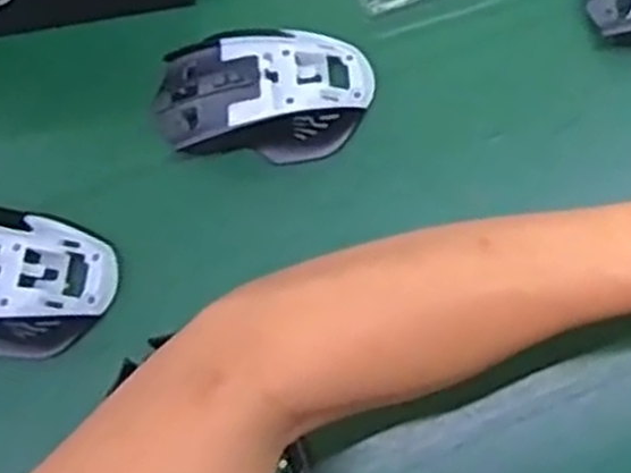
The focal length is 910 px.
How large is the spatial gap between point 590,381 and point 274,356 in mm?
194

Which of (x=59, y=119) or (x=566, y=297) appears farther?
(x=59, y=119)

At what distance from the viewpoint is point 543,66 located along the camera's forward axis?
1.663 ft

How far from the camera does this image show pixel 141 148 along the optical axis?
0.529 meters

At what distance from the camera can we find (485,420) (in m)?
0.468

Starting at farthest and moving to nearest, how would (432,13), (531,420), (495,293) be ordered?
(432,13), (531,420), (495,293)

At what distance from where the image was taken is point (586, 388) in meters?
0.463

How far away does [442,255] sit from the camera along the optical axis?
373mm

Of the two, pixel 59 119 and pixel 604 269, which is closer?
pixel 604 269

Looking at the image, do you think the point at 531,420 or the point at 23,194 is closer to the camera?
the point at 531,420

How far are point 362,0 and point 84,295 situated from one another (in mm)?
219

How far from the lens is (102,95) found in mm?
538

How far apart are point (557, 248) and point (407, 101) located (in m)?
0.168

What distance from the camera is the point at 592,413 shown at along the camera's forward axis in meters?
0.461

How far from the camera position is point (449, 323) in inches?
14.31

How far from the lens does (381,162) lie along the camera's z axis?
0.518 metres

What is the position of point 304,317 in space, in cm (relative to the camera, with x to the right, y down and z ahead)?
(-0.3, 3.1, 36.2)

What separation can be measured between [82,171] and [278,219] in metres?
0.112

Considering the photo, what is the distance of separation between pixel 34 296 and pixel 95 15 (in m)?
0.165

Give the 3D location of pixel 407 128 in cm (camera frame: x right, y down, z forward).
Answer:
(5.4, -6.2, 51.5)

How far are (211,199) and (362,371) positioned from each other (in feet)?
0.631

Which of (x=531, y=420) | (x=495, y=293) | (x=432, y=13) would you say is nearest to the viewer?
(x=495, y=293)

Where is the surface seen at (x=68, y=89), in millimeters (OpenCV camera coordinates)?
(-136, -84, 546)
